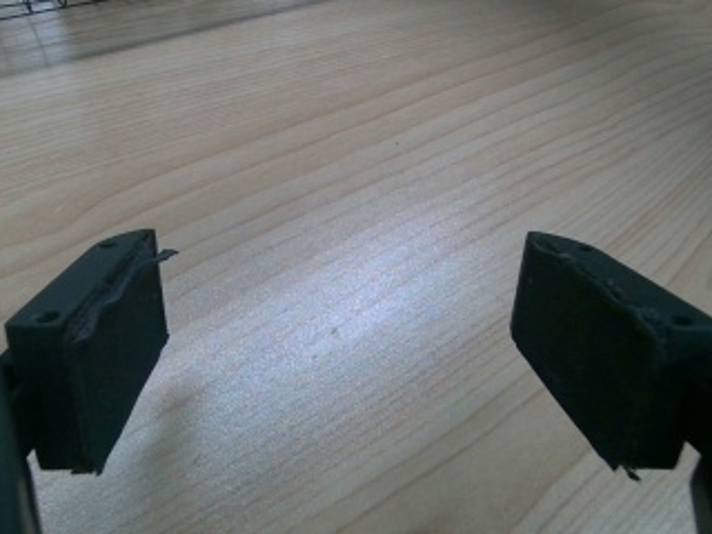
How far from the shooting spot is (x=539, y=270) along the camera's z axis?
3.94 inches

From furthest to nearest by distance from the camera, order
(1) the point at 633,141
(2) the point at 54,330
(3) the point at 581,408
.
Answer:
(1) the point at 633,141 → (3) the point at 581,408 → (2) the point at 54,330

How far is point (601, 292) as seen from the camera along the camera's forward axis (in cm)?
8.4

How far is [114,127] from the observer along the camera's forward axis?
0.536 ft

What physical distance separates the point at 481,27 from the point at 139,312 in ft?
0.75

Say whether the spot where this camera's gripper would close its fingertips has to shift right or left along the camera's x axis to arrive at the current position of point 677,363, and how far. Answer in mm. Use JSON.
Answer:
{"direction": "right", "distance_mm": 47}

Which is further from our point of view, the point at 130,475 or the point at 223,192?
the point at 223,192

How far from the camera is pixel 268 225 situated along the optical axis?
155 millimetres

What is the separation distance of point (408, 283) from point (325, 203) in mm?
39

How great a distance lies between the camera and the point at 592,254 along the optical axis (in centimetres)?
9.4

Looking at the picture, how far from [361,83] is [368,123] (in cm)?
2.4

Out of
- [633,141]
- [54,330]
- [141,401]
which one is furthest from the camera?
[633,141]

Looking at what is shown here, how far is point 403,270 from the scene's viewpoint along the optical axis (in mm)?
158

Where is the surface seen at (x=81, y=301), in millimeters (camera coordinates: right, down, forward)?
(-42, 5, 70)

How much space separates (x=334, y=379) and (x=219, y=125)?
0.10 metres

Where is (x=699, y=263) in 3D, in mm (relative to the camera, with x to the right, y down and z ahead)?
(125, -1, 188)

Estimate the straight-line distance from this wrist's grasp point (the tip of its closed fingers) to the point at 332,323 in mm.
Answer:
30

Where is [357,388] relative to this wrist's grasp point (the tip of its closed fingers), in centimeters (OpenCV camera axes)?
(0.2, 2.6, 1.9)

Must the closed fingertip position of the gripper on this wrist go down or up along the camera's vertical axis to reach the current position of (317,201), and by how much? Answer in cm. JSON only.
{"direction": "up", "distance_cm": 3.0}

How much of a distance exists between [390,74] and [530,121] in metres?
0.06

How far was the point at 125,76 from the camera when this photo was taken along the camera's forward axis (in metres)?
0.18

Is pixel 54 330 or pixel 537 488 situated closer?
pixel 54 330

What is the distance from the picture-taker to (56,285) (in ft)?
0.24

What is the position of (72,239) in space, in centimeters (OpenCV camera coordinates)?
(-8.5, -0.8, 13.7)

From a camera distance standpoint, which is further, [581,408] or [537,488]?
[537,488]

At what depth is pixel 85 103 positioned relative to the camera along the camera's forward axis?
0.17 metres

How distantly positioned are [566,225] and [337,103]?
0.10m
